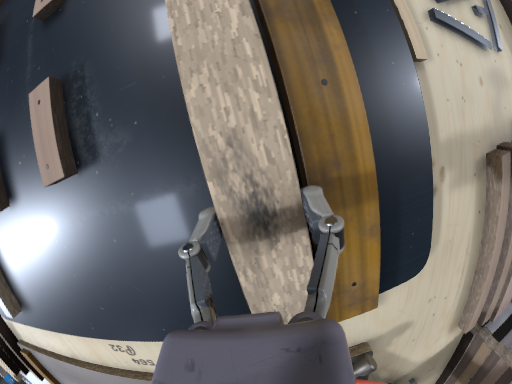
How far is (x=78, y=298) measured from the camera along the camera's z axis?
0.178m

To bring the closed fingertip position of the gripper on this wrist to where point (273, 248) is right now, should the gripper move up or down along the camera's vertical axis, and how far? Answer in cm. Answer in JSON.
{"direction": "down", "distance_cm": 1.9}

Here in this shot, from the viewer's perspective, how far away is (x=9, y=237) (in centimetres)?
16.1

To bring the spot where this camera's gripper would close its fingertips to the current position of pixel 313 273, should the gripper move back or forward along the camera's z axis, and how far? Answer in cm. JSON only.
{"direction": "back", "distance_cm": 5.4}

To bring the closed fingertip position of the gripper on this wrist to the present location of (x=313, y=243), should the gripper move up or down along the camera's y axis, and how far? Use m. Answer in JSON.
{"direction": "down", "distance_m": 0.023}

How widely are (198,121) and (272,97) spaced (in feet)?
0.138

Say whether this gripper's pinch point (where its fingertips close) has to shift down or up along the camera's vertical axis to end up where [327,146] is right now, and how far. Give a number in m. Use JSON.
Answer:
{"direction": "up", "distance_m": 0.044}

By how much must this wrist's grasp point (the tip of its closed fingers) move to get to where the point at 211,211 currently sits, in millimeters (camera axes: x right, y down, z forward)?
(-30, -4, 5)

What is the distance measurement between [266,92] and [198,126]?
41 millimetres

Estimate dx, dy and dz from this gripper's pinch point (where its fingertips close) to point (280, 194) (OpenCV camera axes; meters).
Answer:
(0.011, -0.014, -0.004)

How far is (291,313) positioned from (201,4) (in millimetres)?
215

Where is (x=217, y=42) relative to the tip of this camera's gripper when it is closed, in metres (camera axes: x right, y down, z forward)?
(-0.024, -0.100, -0.025)

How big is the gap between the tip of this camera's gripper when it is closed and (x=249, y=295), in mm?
56

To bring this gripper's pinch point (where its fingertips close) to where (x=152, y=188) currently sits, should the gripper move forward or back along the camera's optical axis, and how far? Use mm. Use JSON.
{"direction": "forward", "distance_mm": 24}

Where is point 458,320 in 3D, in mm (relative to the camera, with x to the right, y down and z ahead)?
(376, 239, 239)

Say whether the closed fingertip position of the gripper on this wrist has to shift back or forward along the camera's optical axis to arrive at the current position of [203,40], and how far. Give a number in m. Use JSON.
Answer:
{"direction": "back", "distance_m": 0.025}

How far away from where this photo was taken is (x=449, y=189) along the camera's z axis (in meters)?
0.178

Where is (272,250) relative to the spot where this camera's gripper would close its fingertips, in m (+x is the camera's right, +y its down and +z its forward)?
(0.007, 0.020, 0.004)

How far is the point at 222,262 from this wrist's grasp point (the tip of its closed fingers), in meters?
0.062

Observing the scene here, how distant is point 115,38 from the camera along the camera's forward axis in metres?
0.123
